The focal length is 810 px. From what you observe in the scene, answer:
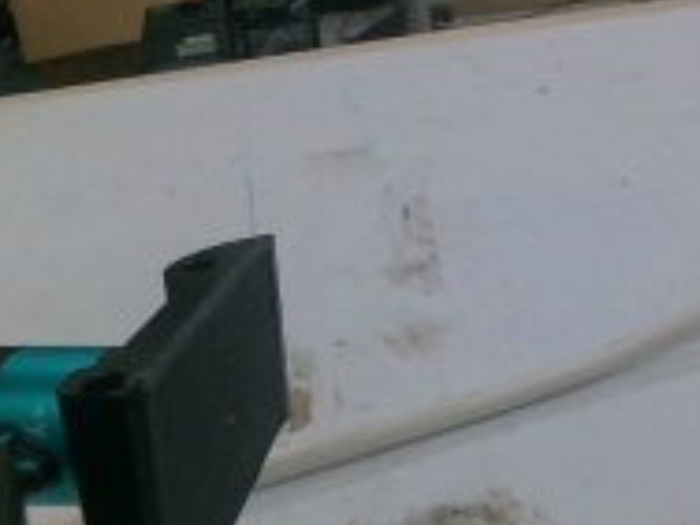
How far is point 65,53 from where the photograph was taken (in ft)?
7.715

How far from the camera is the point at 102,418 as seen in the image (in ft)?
0.239

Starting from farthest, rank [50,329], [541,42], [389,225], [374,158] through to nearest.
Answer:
1. [541,42]
2. [374,158]
3. [389,225]
4. [50,329]

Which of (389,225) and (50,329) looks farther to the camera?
(389,225)

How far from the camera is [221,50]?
1.570 metres

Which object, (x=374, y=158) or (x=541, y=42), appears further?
(x=541, y=42)

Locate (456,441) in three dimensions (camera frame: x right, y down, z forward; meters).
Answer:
(0.028, 0.047, 0.212)

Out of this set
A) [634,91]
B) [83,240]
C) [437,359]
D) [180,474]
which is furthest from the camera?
[634,91]

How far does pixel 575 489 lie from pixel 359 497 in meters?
0.053

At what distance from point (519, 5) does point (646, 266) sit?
6.540 ft

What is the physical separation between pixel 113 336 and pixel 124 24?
2.212 metres

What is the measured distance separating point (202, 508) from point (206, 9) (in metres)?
1.833

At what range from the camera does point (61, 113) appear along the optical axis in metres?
0.450

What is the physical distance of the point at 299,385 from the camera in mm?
240

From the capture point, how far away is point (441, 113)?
0.388 m

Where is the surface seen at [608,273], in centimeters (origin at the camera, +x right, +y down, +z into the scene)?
(8.7, 0.4, 26.2)

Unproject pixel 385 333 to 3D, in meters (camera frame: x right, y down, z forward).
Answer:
(0.012, 0.022, 0.255)

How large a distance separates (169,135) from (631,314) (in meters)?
0.250

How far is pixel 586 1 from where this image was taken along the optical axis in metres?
2.096

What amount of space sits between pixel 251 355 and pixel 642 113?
309 millimetres

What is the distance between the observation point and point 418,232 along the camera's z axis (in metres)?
0.301

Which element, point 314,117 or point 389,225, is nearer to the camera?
point 389,225

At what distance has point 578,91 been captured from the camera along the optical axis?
1.277 ft
